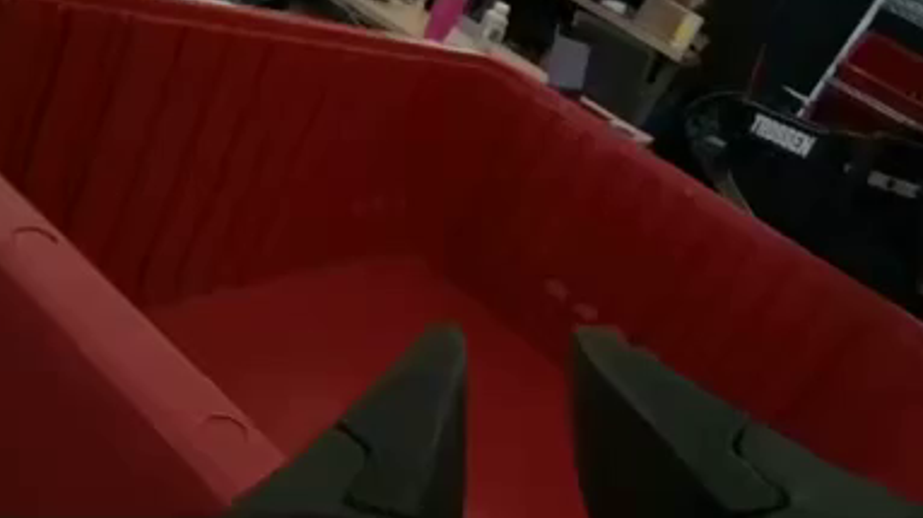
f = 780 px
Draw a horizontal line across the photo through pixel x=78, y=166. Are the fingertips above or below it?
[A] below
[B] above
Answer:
[A]
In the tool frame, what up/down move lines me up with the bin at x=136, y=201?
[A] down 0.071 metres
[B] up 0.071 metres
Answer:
[A]
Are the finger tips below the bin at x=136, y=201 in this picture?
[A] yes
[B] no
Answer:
[A]
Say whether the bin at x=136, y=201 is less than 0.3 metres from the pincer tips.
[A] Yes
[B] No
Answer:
[B]
